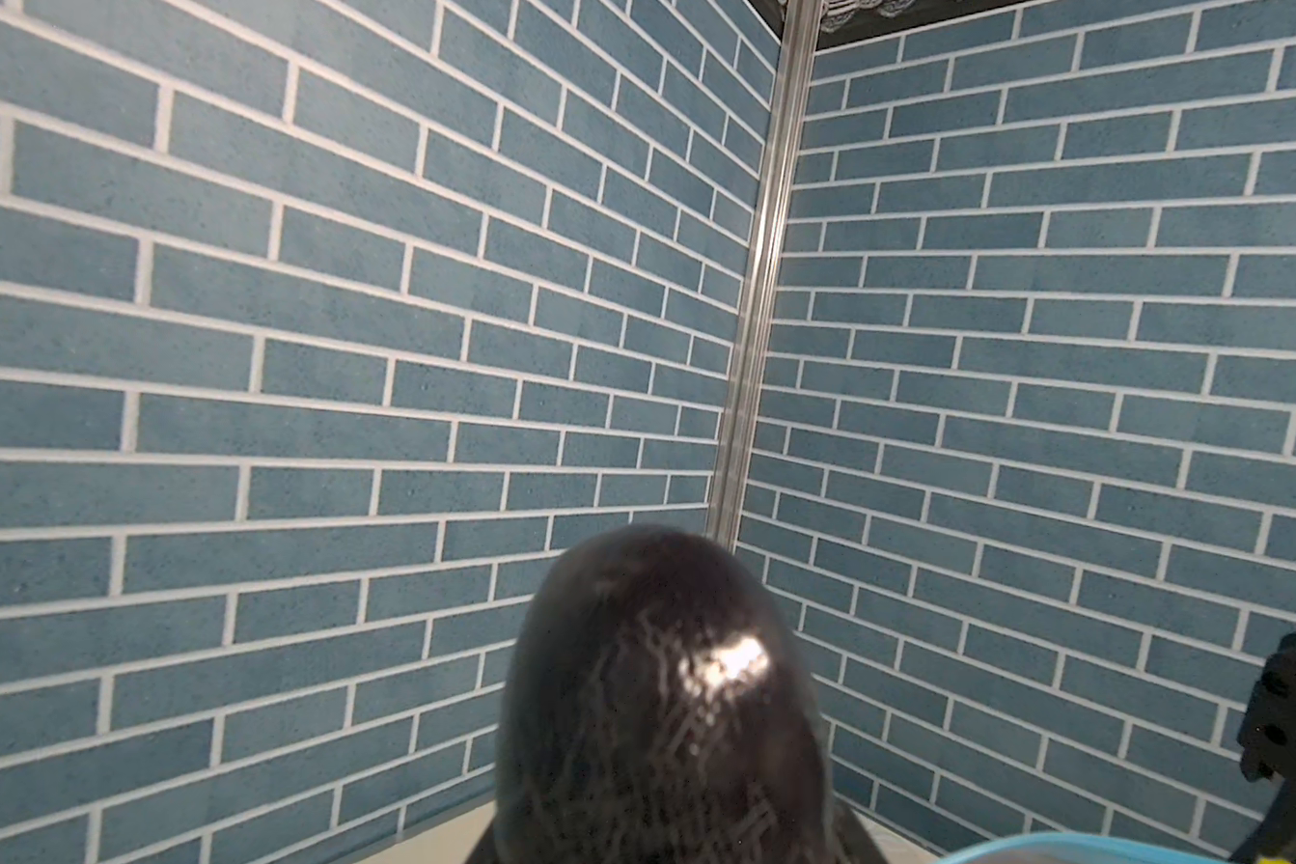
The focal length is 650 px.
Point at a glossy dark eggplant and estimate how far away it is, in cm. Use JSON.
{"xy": [666, 851], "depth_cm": 6.5}
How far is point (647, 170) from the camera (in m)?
0.685
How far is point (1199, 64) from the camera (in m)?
0.598
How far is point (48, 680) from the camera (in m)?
0.365
